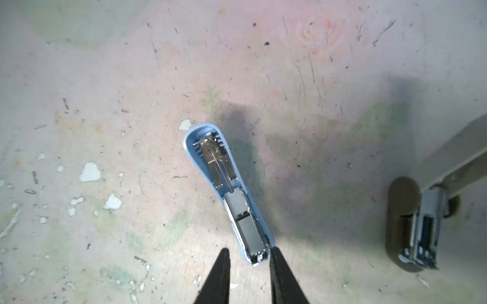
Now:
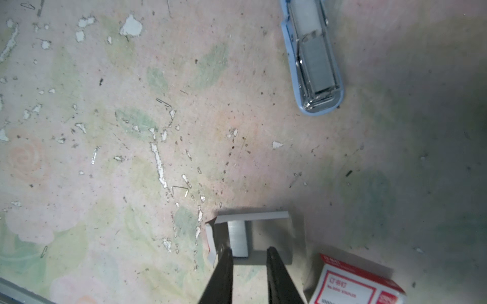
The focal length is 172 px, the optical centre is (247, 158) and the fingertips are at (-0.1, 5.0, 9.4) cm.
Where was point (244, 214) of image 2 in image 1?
out of view
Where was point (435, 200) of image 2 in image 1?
out of view
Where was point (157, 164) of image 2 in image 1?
out of view
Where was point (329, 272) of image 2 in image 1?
out of view
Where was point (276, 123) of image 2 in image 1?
[231, 268]
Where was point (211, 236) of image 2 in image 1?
out of view
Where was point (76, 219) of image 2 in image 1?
out of view
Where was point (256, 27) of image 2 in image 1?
[206, 198]
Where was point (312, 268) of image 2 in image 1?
out of view
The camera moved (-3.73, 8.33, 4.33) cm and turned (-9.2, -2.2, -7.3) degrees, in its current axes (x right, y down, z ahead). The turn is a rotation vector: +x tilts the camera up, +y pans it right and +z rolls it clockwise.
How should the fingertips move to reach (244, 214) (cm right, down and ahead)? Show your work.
Same point in image 1: out of view, so can't triangulate
Depth ≈ 12.4 cm
Right of the camera ≈ -0.2 cm
Down from the camera ≈ 3.7 cm
From the fingertips = (right, down, depth) - fingertips = (-0.2, 3.7, 12.4) - (-0.1, 5.0, 9.4) = (-0.1, -1.3, 3.0) cm
Between the fingers? no
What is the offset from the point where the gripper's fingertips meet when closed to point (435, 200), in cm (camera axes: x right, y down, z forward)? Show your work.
Same point in image 1: out of view, so can't triangulate
Depth ≈ 10.9 cm
Right of the camera ≈ 12.0 cm
Down from the camera ≈ 2.4 cm
From the fingertips = (right, down, depth) - fingertips = (12.0, 2.4, 10.9) - (-0.1, 5.0, 9.4) = (12.1, -2.6, 1.5) cm
Between the fingers? no
